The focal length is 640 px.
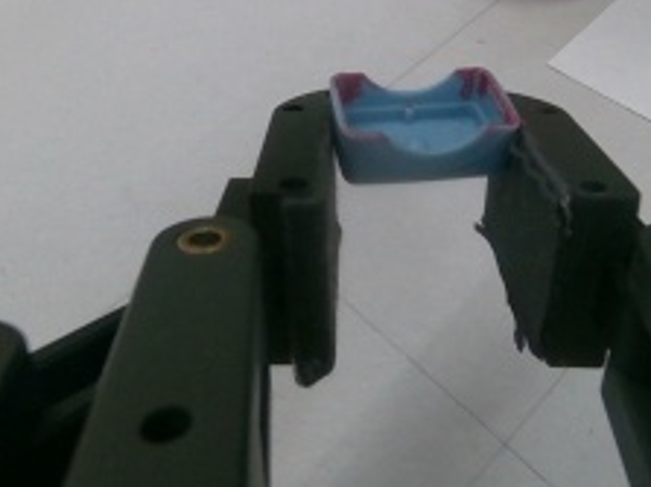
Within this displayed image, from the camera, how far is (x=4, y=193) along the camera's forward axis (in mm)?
192

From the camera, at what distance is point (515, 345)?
146 mm

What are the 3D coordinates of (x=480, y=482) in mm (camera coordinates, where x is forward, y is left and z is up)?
(132, -32, -49)

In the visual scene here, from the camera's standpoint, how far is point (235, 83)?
203 mm

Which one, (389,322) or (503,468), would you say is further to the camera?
(389,322)

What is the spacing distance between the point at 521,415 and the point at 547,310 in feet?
0.208

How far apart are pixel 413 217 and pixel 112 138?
0.097 m

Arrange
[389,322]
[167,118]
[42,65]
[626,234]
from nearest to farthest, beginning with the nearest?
1. [626,234]
2. [389,322]
3. [167,118]
4. [42,65]

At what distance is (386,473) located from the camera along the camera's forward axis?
13.6 centimetres

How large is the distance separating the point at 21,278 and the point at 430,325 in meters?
0.108

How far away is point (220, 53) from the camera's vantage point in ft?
0.694

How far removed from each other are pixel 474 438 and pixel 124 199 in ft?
0.377

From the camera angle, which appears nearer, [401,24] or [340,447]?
[340,447]

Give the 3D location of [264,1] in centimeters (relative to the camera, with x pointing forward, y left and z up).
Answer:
(22.3, 2.2, 8.7)

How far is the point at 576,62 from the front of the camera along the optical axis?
18.8cm

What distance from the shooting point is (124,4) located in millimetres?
232

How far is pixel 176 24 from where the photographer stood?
0.222 metres

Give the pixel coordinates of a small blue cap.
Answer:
(421, 129)
